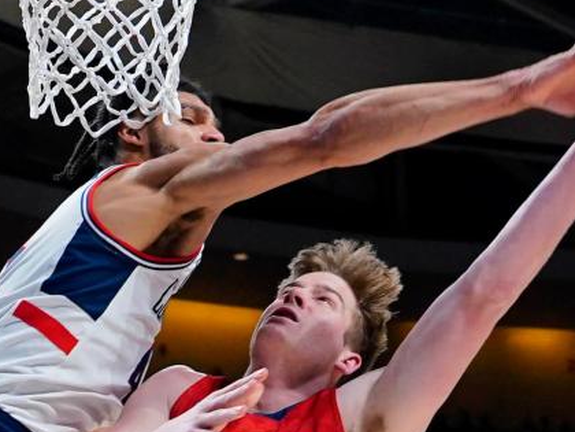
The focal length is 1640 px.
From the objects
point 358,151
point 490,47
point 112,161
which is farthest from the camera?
point 490,47

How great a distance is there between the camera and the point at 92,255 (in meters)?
3.67

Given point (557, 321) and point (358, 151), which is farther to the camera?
point (557, 321)

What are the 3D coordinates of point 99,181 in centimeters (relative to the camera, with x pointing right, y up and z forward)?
(-43, 8, 377)

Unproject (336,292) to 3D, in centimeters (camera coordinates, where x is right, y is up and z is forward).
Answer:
(11, -17, 372)

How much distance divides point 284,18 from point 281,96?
0.83m

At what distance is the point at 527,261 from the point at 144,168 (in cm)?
90

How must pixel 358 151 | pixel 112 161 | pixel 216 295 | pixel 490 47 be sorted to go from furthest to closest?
1. pixel 216 295
2. pixel 490 47
3. pixel 112 161
4. pixel 358 151

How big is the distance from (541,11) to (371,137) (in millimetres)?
13697

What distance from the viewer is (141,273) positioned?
3.68 metres

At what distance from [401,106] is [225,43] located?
503 inches

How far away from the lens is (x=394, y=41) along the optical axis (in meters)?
16.8

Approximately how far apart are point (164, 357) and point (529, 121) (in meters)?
7.53

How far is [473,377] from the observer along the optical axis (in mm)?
24598

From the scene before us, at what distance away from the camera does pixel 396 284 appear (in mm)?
3872

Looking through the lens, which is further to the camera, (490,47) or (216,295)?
(216,295)

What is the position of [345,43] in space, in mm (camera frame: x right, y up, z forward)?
(586, 1734, 16550)

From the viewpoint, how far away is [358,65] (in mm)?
16523

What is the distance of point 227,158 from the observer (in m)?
3.52

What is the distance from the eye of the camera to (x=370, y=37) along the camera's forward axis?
16.7 metres

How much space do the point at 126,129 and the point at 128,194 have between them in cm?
51

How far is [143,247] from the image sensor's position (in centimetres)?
368
